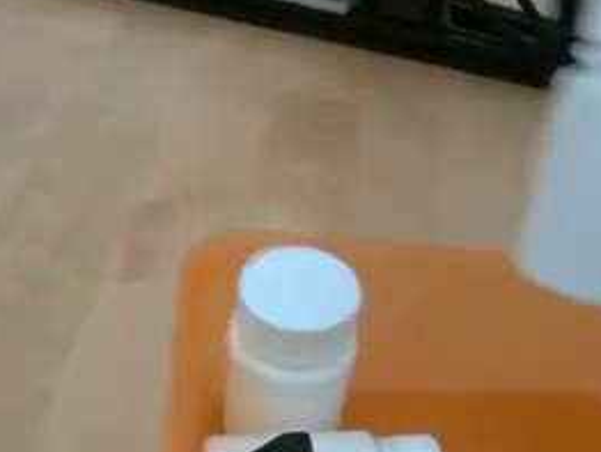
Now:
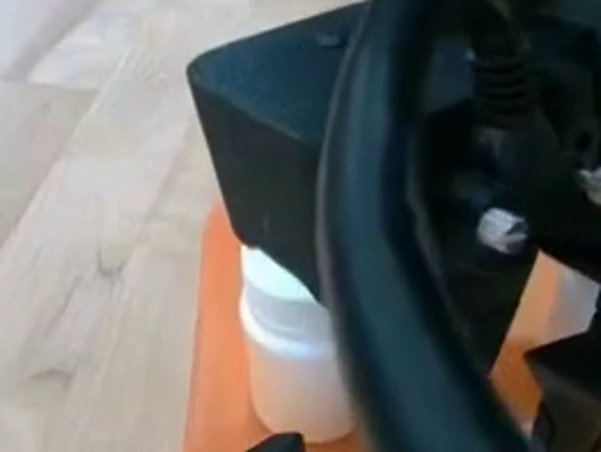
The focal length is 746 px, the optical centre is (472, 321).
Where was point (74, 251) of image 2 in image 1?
out of view
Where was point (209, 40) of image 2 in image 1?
[64, 80]
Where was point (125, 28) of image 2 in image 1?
out of view
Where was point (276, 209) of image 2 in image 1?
moved
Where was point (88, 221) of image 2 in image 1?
out of view
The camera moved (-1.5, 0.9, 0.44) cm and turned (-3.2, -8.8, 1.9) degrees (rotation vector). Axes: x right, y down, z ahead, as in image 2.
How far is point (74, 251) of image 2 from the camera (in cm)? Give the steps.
Same point in image 1: out of view, so can't triangulate
Estimated depth ~ 28.4 cm
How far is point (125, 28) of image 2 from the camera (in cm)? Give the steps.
Same point in image 1: out of view, so can't triangulate
Estimated depth ~ 38.2 cm
